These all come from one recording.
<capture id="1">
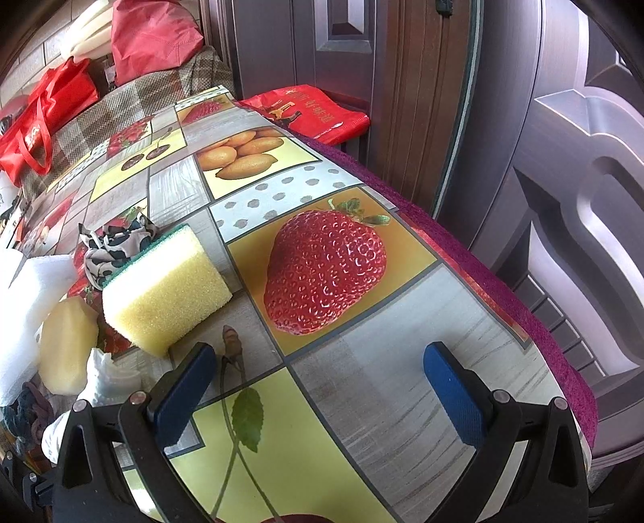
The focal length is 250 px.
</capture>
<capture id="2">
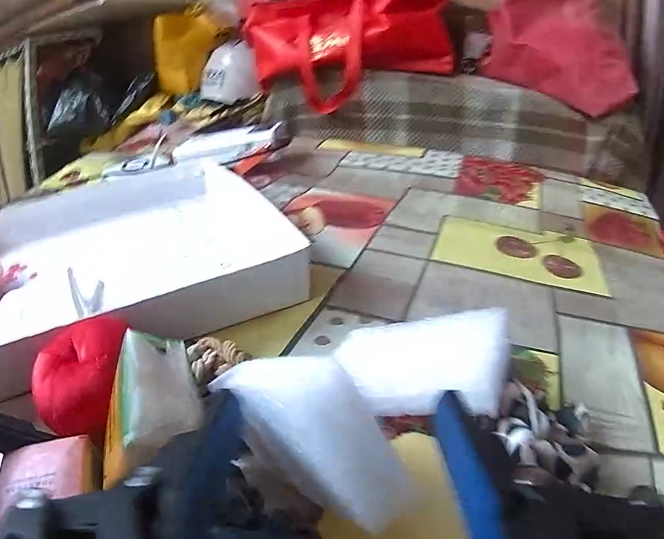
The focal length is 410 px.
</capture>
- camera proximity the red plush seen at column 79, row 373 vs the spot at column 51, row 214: The red plush seen at column 79, row 373
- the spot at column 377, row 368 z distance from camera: 7 in
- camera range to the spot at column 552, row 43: 20 in
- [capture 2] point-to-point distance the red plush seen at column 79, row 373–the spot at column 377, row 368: 5 in
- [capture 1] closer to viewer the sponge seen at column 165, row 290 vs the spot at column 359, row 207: The sponge seen at column 165, row 290
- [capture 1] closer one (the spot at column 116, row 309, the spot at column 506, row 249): The spot at column 116, row 309
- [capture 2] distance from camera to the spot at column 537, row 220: 16 in
